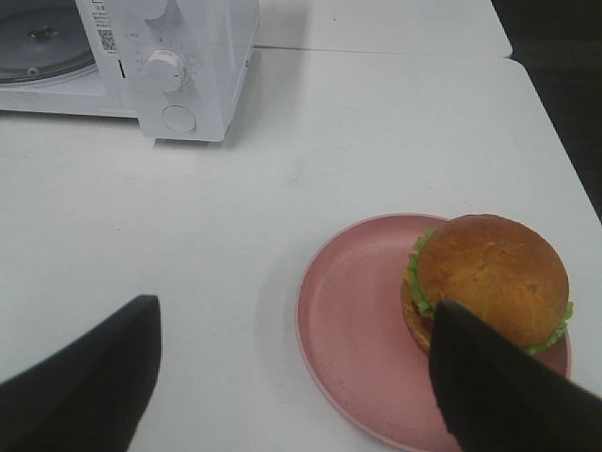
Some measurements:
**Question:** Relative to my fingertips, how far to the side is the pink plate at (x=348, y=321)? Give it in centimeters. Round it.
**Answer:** 4 centimeters to the right

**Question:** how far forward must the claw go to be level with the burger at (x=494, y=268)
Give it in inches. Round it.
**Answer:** 6 inches

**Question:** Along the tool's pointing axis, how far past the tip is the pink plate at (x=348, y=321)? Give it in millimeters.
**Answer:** 222 millimeters

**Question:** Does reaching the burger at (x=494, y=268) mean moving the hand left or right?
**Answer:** right

